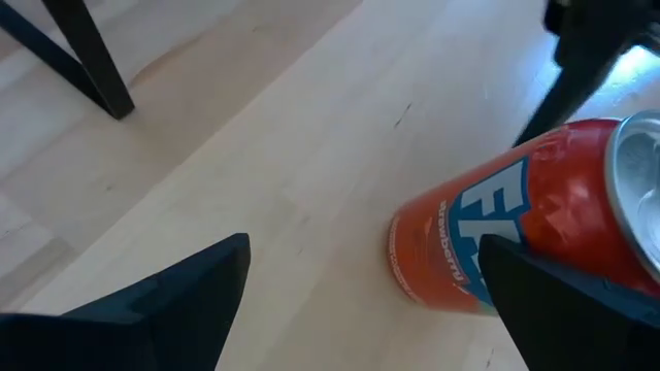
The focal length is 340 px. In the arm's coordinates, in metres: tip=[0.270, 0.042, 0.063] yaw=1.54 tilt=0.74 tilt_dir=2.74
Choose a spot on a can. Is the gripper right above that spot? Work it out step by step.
Can: pixel (516, 237)
Spot straight below the gripper: (308, 268)
Offset right in the picture: about 0.039 m
Offset up in the picture: about 0.001 m
Picture right, in the arm's axes = (cos(yaw), sin(yaw)) = (cos(1.54), sin(1.54)) = (0.031, 1.000)
Picture up, in the arm's axes = (-sin(yaw), cos(yaw)) = (-1.000, 0.031)
Move = offset right * picture right + offset up * picture up = 0.039 * (0.031, 1.000) + 0.001 * (-1.000, 0.031) = (0.000, 0.039) m
New position = tip + move = (0.270, 0.042) + (0.000, 0.039) = (0.270, 0.081) m
Distance to move = sqrt(0.000^2 + 0.039^2) = 0.039 m
Lined up (within 0.02 m)? 0.039 >= 0.02, so no
